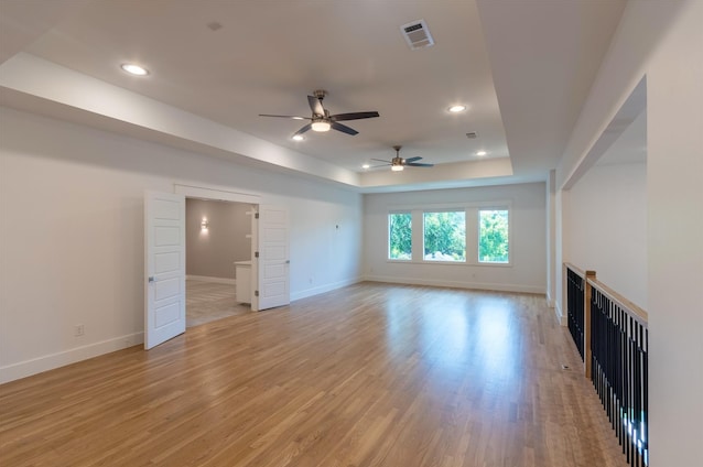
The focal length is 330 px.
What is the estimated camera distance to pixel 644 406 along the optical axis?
6.12 ft

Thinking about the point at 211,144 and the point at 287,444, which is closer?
the point at 287,444

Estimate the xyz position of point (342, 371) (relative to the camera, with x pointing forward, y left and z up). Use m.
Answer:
(3.55, 0.10, -1.49)

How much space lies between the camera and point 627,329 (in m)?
2.30

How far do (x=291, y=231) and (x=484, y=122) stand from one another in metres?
4.40

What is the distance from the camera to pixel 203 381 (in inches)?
130

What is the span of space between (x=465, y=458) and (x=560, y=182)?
15.8 ft

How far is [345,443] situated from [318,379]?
1.08 m

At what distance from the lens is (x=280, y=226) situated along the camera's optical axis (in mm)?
6727

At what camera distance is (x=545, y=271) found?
799 cm

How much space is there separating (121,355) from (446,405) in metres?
3.83

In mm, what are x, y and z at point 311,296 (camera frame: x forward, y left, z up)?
(7735, 940, -1485)

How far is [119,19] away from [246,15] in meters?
0.98

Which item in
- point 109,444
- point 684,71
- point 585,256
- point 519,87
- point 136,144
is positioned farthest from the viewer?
point 585,256

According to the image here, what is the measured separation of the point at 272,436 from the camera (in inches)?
94.5

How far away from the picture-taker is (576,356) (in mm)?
3917

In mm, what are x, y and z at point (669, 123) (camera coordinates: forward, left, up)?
(1285, -1239, 427)

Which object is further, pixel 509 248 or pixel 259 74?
pixel 509 248

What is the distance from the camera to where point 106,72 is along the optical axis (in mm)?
3354

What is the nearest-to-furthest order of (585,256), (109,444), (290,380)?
1. (109,444)
2. (290,380)
3. (585,256)

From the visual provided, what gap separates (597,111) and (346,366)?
132 inches

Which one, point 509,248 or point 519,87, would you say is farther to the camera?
point 509,248

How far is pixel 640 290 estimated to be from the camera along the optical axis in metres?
5.61
